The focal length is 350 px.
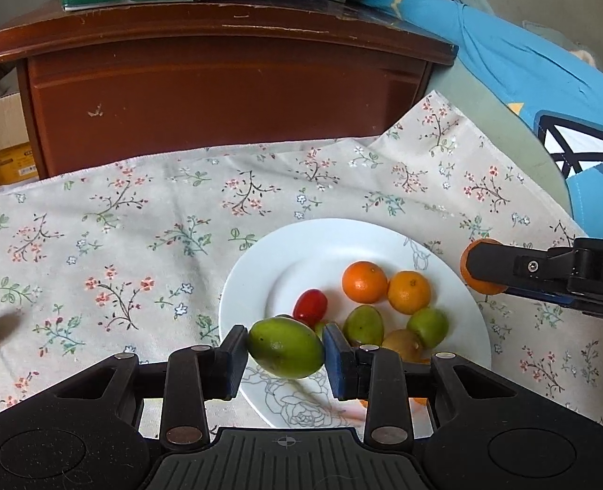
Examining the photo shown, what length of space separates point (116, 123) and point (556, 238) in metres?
0.443

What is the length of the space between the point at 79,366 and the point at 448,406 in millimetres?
213

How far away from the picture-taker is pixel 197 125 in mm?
325

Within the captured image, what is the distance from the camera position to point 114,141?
0.293 meters

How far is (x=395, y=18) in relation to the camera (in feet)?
1.348

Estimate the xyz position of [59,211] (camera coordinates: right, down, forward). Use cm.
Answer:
(-21.7, -3.1, 26.2)

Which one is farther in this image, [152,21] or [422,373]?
[152,21]

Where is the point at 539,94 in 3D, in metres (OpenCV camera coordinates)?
(0.245, -0.154, 0.274)

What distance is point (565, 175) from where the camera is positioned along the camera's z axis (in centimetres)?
26.5

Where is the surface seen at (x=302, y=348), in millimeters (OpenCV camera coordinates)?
(0, 42, 140)

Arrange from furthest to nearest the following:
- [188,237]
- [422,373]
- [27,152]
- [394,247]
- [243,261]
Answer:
[27,152]
[394,247]
[188,237]
[243,261]
[422,373]

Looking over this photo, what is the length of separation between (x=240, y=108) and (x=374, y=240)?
18.4 cm

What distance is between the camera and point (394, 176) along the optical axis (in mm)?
401

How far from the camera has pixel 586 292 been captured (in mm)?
93

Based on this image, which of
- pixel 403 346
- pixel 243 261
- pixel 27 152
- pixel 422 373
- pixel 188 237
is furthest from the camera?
pixel 27 152

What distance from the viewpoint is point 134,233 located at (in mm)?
265

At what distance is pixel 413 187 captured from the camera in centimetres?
39.6

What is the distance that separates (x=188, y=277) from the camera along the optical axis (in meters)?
0.247

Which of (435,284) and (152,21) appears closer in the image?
(152,21)

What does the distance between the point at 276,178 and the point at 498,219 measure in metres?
0.246

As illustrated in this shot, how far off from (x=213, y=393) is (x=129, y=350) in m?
0.128

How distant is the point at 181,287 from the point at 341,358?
162 mm

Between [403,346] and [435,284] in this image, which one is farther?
[435,284]
